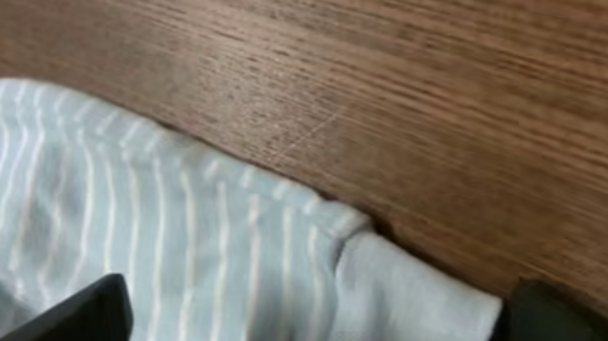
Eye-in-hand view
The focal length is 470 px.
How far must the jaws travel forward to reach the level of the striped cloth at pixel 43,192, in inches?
About 2.1in along the axis.
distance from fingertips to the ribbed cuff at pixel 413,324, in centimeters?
2.2cm away.
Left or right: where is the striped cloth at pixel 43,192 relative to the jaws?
My answer: left.
